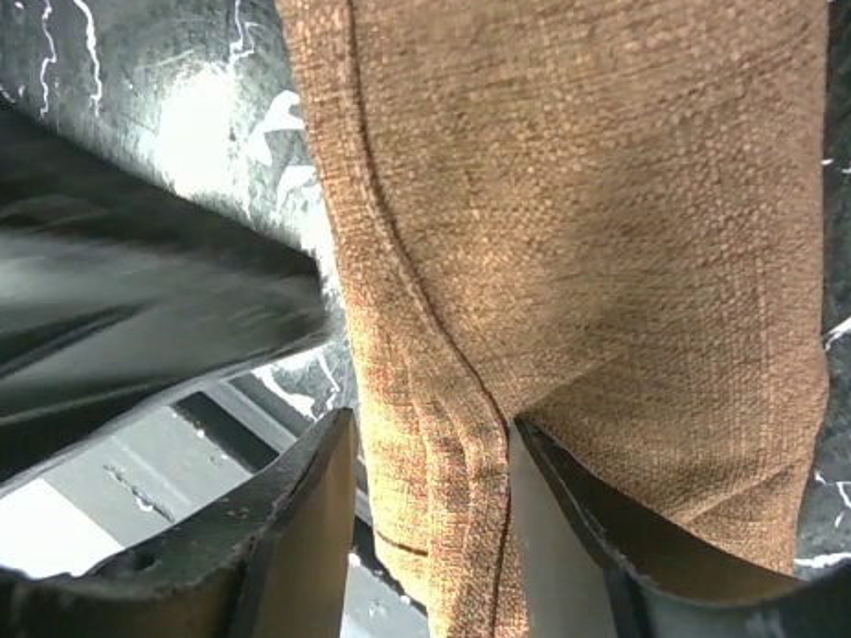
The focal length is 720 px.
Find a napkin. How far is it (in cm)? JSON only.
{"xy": [572, 168], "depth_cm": 11.2}
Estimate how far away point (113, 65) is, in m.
0.160
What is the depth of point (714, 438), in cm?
12.7
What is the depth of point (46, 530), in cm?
35.1
